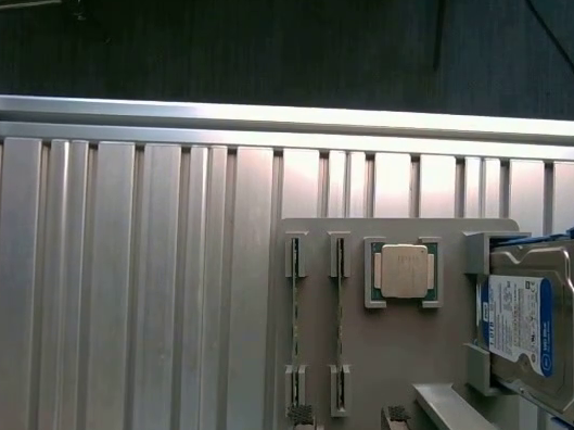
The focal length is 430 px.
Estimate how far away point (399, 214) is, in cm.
37.1
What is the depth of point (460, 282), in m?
0.36
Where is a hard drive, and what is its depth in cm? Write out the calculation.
Pixel: (553, 340)
Opposite edges: (552, 240), (553, 415)
Apparent span = sqrt((553 - 552)^2 + (415 - 240)^2) = 175 px
True span: about 10.1 cm
Distance = focal length * true span / apparent span = 430 * 10.1 / 175 = 24.8 cm
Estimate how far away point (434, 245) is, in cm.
35.5
